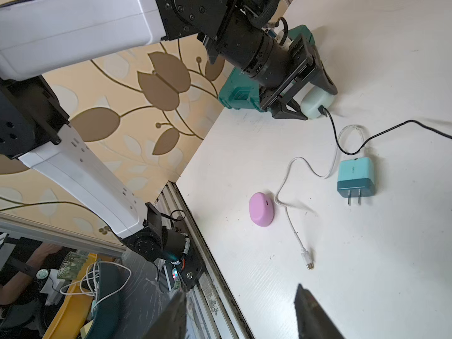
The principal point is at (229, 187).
Suppose the fingertips of the gripper sit at the origin. Along the camera axes, x right, y down, z forward, where is the teal charger, in inches? [6.2, -2.6, 7.2]
